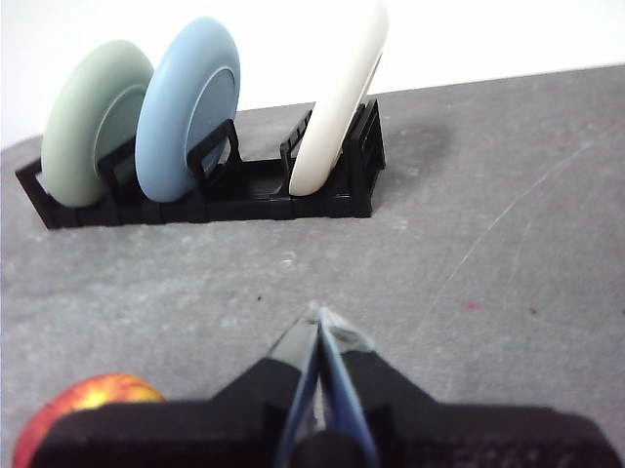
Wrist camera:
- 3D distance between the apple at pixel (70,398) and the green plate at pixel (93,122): 30.5 centimeters.
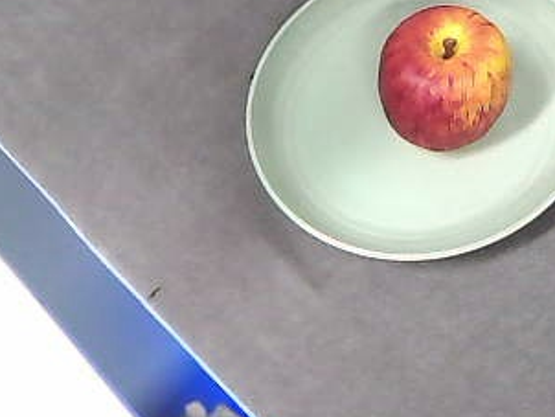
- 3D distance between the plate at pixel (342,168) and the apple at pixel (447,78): 9.2 centimeters.
